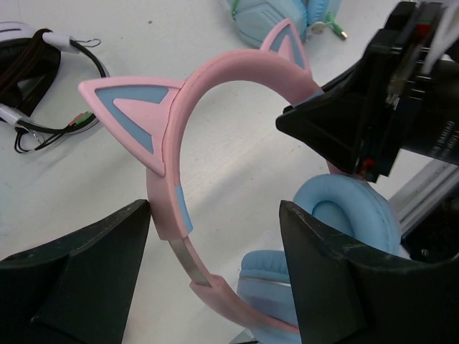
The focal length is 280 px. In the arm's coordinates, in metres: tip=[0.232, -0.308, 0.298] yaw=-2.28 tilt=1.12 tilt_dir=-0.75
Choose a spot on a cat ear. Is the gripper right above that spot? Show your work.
Cat ear: at (131, 105)
Where the gripper would land: (206, 228)
Error right in the image ≈ -0.039 m
Error up in the image ≈ 0.043 m
Image right, in the arm's axes = (cos(yaw), sin(yaw)) = (cos(-2.28), sin(-2.28)) = (-0.651, -0.759)
Image up, in the arm's axes = (-sin(yaw), cos(yaw)) = (0.759, -0.651)
Move = error right · image right + error up · image up = -0.039 · (-0.651, -0.759) + 0.043 · (0.759, -0.651) = (0.058, 0.002) m
Goal = tip + move = (0.232, -0.308) + (0.058, 0.002) = (0.290, -0.306) m
Distance to move = √(0.058² + 0.002²) = 0.058 m
Lined up (within 0.02 m)? 0.058 ≥ 0.02, so no
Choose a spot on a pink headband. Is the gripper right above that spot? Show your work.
Pink headband: at (145, 111)
Where the gripper would land: (206, 228)
Error right in the image ≈ -0.033 m
Error up in the image ≈ 0.042 m
Image right, in the arm's axes = (cos(yaw), sin(yaw)) = (cos(-2.28), sin(-2.28)) = (-0.651, -0.759)
Image up, in the arm's axes = (-sin(yaw), cos(yaw)) = (0.759, -0.651)
Move = error right · image right + error up · image up = -0.033 · (-0.651, -0.759) + 0.042 · (0.759, -0.651) = (0.053, -0.002) m
Goal = tip + move = (0.232, -0.308) + (0.053, -0.002) = (0.285, -0.310) m
Distance to move = √(0.053² + (-0.002)²) = 0.053 m
Lined up (within 0.02 m)? 0.053 ≥ 0.02, so no
